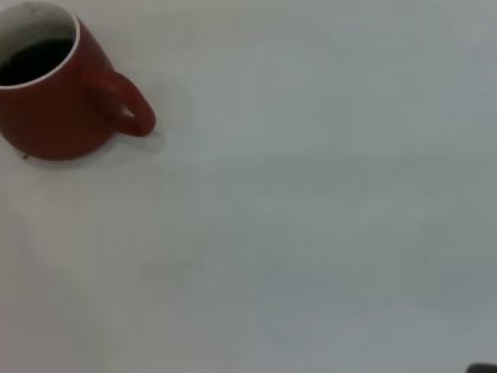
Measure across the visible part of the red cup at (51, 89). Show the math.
Physical size ≈ 9.0 cm
Opposite edges: (1, 132), (100, 49)
Size in pixels = sqrt((100 - 1)^2 + (132 - 49)^2) = 129 px
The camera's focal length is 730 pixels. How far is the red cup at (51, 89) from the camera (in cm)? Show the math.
Distance from the camera = focal length * physical size / size in pixels = 730 * 9.0 / 129 = 50.9 cm
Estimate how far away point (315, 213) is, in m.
0.529
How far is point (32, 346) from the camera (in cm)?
48.0
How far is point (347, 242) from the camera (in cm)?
51.8
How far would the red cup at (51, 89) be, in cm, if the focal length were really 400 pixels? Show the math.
Distance from the camera = focal length * physical size / size in pixels = 400 * 9.0 / 129 = 27.9 cm
